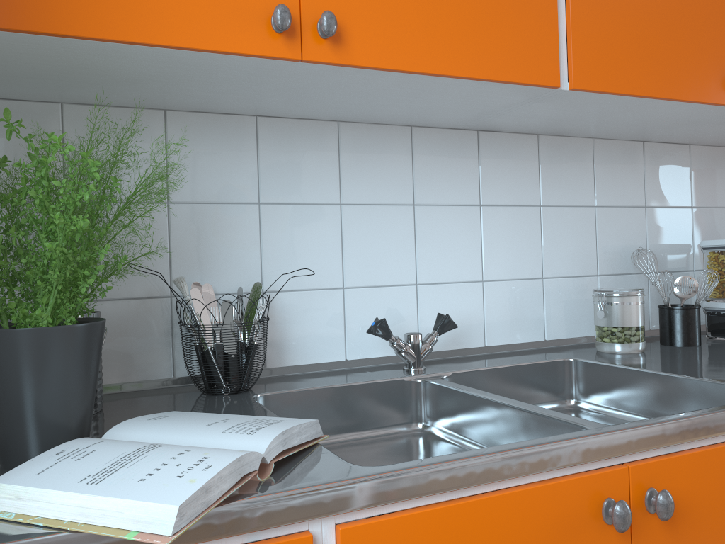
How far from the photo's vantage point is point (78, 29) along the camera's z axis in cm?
85

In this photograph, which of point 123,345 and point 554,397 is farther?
point 554,397

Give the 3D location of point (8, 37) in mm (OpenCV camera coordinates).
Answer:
(-453, -306, 847)

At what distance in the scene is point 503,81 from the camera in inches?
44.6

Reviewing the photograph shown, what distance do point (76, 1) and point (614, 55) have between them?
0.98 meters

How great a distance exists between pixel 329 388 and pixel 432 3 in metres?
0.71

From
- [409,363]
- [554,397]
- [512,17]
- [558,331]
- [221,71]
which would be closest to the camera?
[221,71]

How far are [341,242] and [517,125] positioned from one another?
52 cm

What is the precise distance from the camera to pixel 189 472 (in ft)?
1.96

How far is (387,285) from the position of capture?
144cm

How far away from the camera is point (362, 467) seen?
0.70 metres

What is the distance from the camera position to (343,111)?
1.31 metres

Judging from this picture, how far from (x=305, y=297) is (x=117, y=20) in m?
0.68

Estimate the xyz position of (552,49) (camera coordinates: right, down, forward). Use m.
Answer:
(0.39, -0.40, 1.18)

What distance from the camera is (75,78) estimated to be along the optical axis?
103 centimetres

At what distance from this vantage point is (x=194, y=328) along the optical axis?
1.20 m

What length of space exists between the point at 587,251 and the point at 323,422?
91 centimetres

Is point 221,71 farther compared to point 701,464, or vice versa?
point 221,71

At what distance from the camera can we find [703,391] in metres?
1.13

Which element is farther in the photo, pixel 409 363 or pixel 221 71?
pixel 409 363

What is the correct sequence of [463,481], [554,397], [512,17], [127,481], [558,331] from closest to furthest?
[127,481], [463,481], [512,17], [554,397], [558,331]

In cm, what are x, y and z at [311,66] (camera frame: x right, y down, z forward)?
(-5, -32, 101)

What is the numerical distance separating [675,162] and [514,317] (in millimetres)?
723
